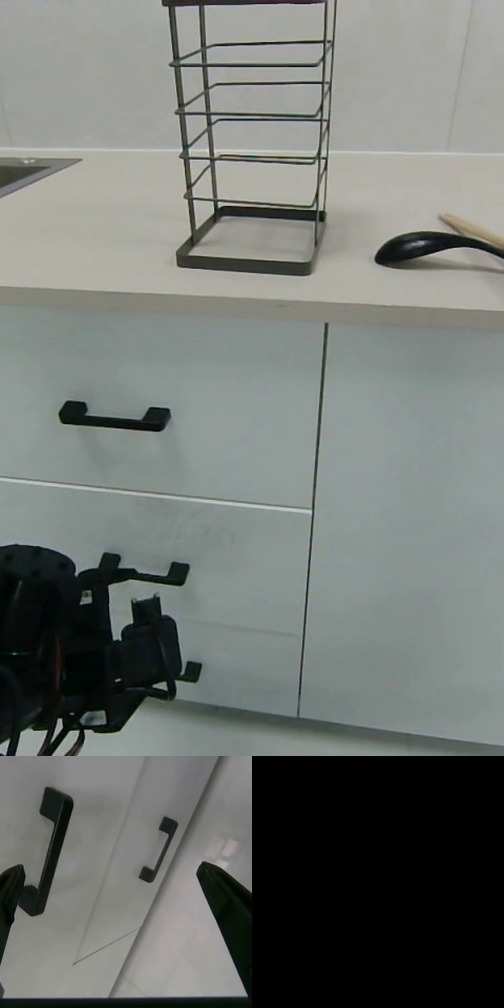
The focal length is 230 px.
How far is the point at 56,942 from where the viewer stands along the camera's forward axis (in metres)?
0.235

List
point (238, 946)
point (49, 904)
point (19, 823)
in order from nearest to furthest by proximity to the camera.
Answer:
point (238, 946) → point (19, 823) → point (49, 904)

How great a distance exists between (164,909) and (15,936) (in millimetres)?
409

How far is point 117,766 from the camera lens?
0.189 m

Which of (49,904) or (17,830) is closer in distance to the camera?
(17,830)

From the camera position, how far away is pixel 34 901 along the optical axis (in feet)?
0.583

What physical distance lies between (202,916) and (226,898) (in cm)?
42.9

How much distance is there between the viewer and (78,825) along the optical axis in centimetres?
18.6

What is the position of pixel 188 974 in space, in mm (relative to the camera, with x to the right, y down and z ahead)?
(141, 211, 542)

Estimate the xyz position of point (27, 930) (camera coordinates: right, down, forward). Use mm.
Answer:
(-88, 43, 196)

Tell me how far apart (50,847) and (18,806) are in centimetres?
3.6

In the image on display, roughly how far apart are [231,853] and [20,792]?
1.411ft

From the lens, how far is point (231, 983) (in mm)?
502

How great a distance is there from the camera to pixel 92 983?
0.367 m

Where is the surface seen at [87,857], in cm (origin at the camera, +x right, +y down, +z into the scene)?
(-3.6, -2.3, 21.1)

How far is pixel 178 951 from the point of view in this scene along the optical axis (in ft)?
1.797

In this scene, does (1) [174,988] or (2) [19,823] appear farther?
(1) [174,988]

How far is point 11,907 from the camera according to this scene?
0.100 m

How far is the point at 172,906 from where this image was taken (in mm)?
543

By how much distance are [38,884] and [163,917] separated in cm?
41.8

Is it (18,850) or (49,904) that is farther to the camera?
(49,904)

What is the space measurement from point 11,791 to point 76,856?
7.9 cm

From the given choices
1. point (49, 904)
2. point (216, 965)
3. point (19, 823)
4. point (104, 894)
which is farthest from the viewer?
point (216, 965)
